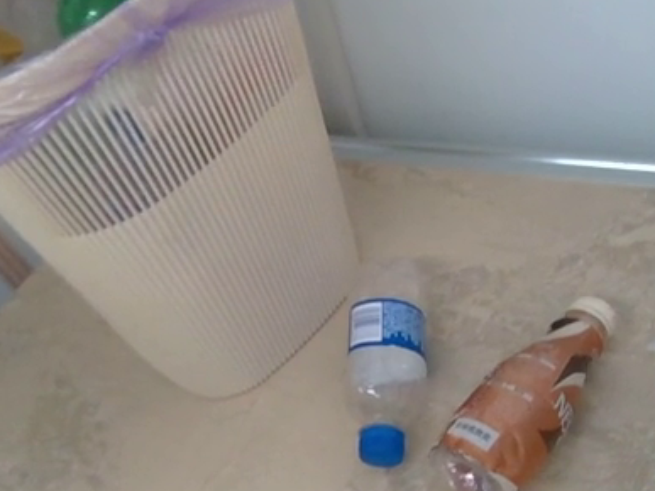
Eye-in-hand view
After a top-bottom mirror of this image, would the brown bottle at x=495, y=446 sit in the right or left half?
right

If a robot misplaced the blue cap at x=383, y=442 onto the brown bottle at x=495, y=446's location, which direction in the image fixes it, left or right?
left

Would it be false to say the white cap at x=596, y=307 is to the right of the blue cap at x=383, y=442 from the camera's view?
no

